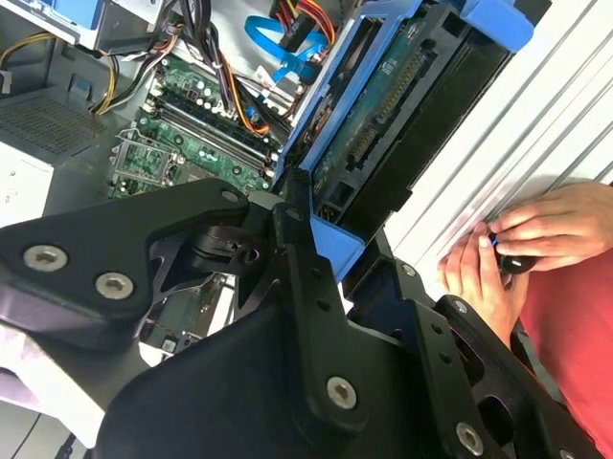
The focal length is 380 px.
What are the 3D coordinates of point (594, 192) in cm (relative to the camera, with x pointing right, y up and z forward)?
(34.2, 4.2, 44.4)

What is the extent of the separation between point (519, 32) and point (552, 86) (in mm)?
403

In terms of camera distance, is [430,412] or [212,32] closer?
[430,412]

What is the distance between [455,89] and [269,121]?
28.0 centimetres

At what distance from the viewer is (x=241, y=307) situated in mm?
105

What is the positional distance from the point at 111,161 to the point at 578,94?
53.2 centimetres

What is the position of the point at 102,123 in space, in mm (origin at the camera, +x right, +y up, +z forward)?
(-218, 113, 409)

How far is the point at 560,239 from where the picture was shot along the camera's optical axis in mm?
431

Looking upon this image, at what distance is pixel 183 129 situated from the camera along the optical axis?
43.1cm

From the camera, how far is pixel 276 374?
2.74 inches

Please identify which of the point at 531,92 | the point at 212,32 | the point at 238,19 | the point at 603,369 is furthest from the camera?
the point at 603,369

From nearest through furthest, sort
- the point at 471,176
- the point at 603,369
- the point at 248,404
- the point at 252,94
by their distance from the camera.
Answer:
the point at 248,404 → the point at 252,94 → the point at 471,176 → the point at 603,369

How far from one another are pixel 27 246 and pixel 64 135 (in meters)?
0.353

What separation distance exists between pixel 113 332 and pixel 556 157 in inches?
20.83

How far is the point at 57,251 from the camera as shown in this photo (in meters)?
0.067

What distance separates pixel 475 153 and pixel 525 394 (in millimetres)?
418

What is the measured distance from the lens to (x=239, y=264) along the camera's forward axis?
0.361ft

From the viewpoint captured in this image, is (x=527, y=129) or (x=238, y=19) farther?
(x=527, y=129)

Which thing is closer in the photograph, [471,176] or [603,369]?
[471,176]

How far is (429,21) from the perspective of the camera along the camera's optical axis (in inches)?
4.18

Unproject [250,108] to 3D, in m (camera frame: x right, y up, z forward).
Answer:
(-0.055, 0.120, 0.383)

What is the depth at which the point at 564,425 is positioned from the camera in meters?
0.086

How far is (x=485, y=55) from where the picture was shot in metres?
0.103
